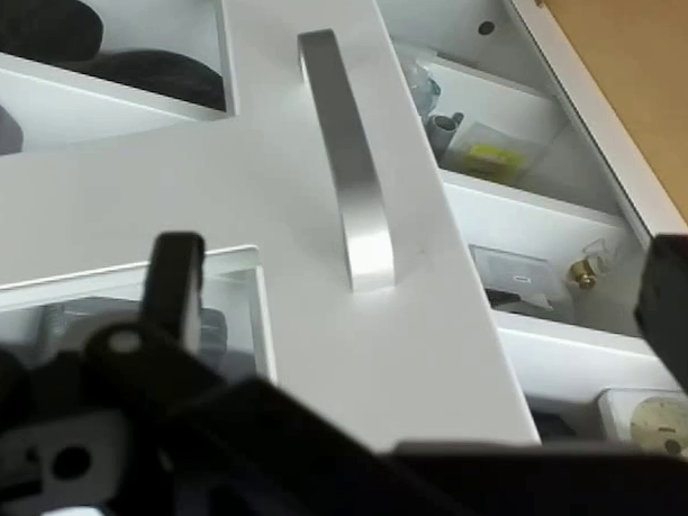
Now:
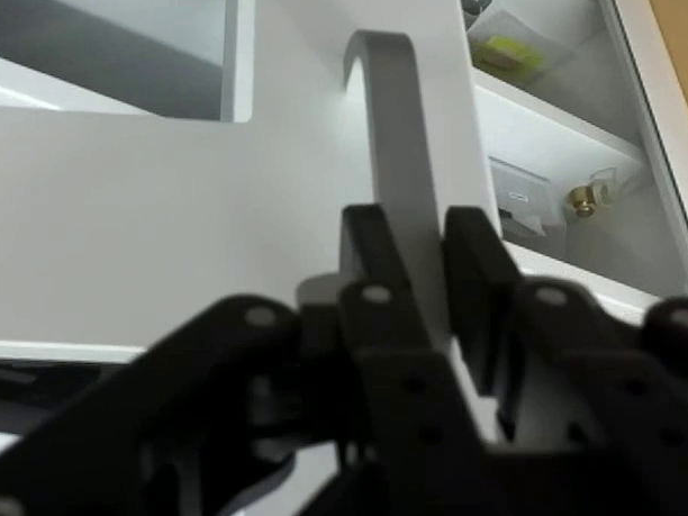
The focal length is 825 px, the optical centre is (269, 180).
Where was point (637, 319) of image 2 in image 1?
[660, 366]
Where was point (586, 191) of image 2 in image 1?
[583, 265]
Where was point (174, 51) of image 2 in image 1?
hidden
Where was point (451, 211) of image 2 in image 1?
moved
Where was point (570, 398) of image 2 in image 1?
on the gripper
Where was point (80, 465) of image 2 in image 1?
on the gripper
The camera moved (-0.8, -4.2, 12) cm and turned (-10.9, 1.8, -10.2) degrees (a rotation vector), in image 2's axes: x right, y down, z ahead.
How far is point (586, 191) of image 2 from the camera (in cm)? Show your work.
Match in image 1: (583, 265)
Lens distortion: small
Corrected for the turn = (583, 265) rotated by (10.9, -1.8, 10.2) degrees = (546, 159)
Parallax in x = 546 − 586 = -40 px
Pixels from centre = 546 − 269 = 277 px
Depth = (focal length × move right − pixels from centre × move ahead) / parallax = (825 × (-0.8) − 277 × 12) / (-40) = (-660 − 3324) / (-40) = -3984 / (-40) = 99.6 cm
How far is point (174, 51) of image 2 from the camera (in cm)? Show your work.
Match in image 1: hidden, so can't triangulate
Estimated depth ≈ 79.1 cm
